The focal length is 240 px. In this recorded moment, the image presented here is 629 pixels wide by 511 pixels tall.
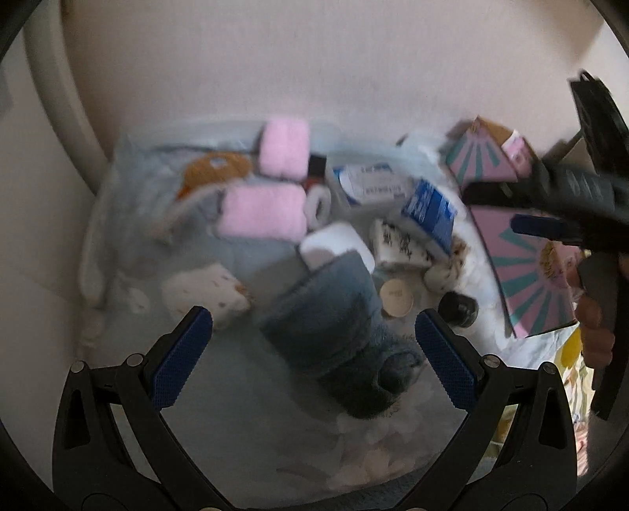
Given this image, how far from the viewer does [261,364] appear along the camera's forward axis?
177 mm

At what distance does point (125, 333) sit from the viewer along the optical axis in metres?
0.16

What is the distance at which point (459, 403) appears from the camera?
0.211 ft

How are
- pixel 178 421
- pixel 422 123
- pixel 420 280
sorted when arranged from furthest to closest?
pixel 422 123, pixel 420 280, pixel 178 421

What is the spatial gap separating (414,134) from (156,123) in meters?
0.36

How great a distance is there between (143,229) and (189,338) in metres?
0.19

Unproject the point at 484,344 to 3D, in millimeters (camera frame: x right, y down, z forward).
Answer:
(192, 105, 209)

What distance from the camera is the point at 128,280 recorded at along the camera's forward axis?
183 millimetres

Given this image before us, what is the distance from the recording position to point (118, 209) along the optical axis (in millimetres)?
210

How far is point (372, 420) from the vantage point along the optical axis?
166 mm

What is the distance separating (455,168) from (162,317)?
0.43 meters

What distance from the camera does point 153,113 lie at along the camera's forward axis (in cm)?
20.8

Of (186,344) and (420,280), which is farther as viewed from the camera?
(420,280)

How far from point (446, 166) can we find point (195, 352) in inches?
16.08

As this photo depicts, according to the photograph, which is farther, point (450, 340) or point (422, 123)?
point (422, 123)

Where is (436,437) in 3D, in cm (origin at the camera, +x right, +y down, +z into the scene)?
(11.3, 17.2, 15.3)

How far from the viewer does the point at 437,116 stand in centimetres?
29.3
